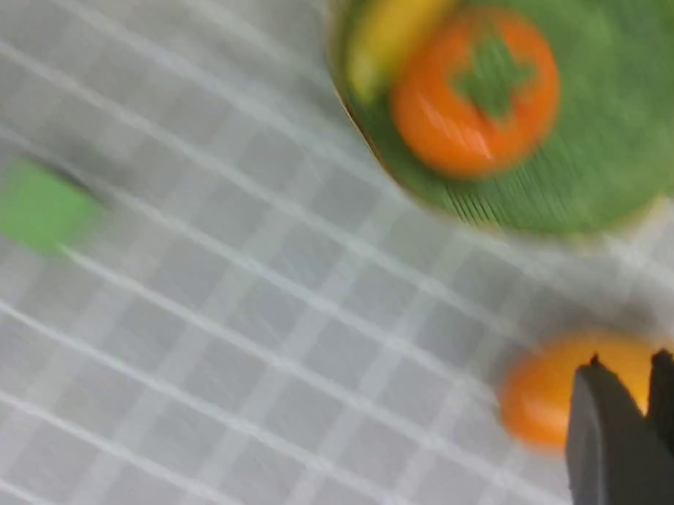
I'm wondering whether the persimmon at pixel <475, 90> is less wide than 7 inches. (Y/N)
=> Y
the depth at the persimmon at pixel <475, 90>, in inches? Number only.
=> 11.8
